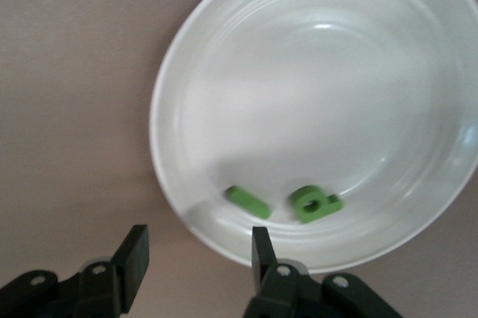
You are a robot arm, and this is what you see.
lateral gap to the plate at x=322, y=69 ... 0.072 meters right
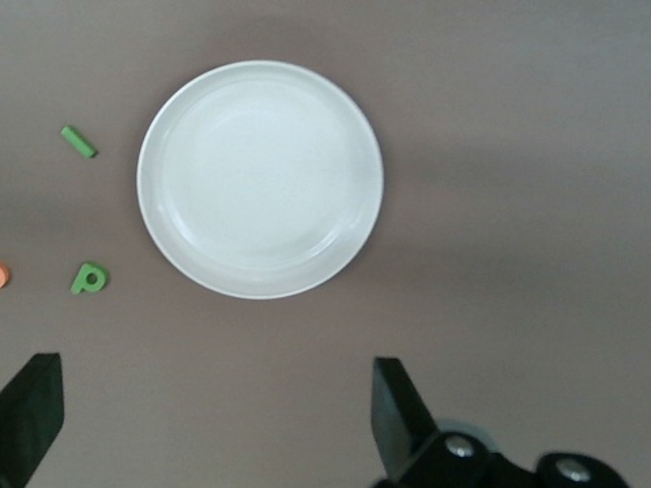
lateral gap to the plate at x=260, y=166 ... 0.017 meters right
